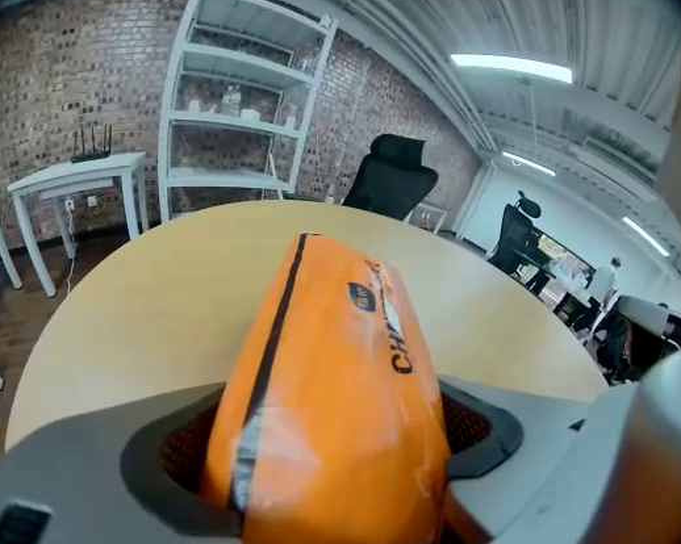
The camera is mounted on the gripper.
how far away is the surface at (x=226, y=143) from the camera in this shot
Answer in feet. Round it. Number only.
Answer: 5
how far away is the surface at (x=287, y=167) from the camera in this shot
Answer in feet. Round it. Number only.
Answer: 6
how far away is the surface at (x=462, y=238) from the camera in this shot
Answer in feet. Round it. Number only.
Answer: 16
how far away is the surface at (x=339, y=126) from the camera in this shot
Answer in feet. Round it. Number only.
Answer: 6
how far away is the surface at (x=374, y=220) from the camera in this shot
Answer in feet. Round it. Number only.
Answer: 2
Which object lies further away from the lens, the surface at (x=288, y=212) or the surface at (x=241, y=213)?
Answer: surface at (x=288, y=212)
